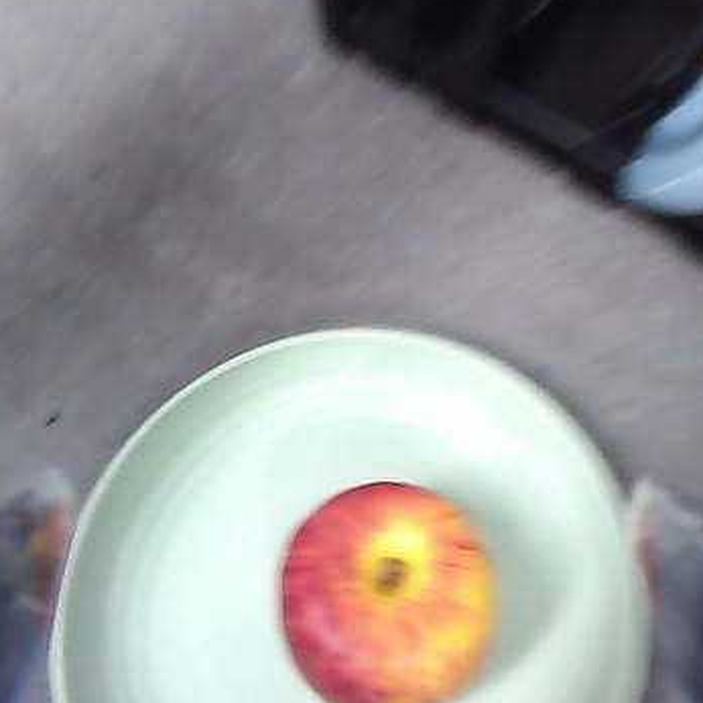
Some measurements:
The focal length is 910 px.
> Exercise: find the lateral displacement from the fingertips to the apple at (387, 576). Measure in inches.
right: 0.4 inches
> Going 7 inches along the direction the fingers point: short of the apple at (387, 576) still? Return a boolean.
false
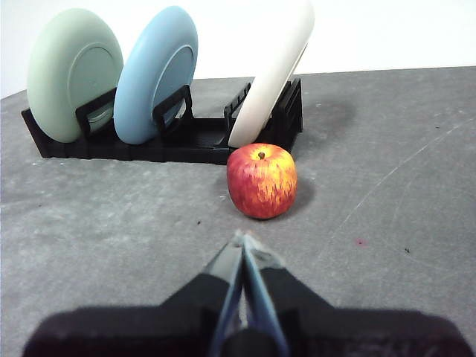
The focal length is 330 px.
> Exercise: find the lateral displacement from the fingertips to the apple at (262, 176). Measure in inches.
right: 0.7 inches
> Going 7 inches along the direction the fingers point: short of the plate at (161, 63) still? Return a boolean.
true
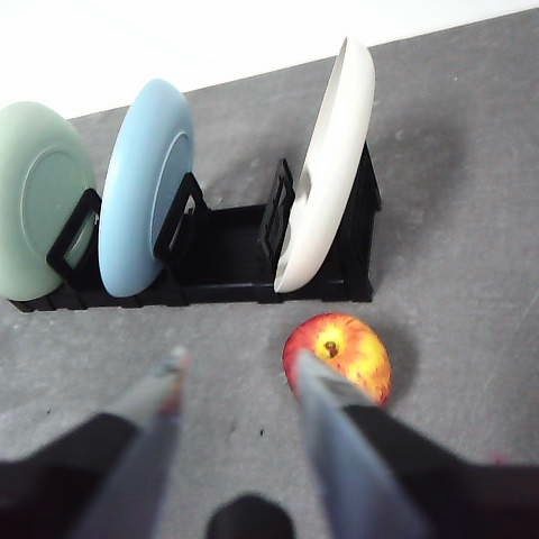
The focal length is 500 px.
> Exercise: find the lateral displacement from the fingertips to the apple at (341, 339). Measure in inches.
right: 2.6 inches
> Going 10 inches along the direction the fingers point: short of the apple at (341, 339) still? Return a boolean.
false
